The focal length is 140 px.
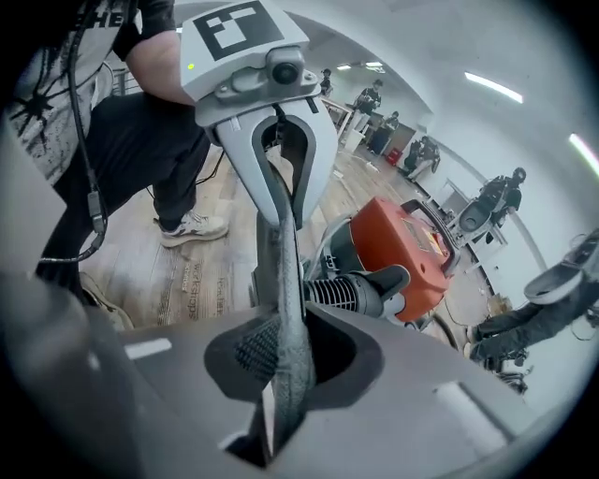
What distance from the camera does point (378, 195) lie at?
4.718 ft

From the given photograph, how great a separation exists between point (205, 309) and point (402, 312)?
511mm

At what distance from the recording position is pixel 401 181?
2.635 metres

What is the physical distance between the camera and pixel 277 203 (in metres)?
0.113

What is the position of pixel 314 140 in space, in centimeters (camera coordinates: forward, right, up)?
(10.9, 1.3, 8.2)

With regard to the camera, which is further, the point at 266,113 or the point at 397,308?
the point at 397,308

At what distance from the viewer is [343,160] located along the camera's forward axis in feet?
5.974

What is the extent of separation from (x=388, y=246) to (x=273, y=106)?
0.201 meters

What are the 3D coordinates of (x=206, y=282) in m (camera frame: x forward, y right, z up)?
(0.423, -0.320, -0.161)

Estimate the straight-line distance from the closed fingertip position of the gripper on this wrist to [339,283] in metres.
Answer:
0.060

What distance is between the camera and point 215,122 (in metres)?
0.088

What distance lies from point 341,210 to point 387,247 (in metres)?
0.827

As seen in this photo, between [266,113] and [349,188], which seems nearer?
[266,113]

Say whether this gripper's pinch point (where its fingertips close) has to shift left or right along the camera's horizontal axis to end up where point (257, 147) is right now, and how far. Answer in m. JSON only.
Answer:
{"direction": "left", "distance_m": 0.027}

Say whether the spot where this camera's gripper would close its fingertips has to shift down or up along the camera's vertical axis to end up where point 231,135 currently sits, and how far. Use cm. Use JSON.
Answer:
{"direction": "up", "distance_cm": 13.3}

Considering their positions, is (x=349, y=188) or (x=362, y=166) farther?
(x=362, y=166)

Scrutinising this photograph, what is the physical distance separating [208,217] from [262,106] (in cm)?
52.1

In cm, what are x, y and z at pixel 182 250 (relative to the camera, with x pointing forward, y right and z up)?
(45.2, -44.6, -5.7)

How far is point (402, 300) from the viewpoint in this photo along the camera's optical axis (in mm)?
149

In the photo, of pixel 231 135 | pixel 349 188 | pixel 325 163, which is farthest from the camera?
pixel 349 188

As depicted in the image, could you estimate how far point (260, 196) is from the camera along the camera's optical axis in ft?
0.359

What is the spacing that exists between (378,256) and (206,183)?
88.3cm

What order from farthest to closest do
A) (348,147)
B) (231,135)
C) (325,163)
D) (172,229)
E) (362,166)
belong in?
(348,147), (362,166), (172,229), (325,163), (231,135)

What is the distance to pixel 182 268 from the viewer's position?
1.366ft

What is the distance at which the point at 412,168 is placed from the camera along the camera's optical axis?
334.4 cm

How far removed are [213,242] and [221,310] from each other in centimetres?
26.3

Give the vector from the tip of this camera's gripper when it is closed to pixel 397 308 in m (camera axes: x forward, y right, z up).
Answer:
(0.042, 0.133, -0.041)
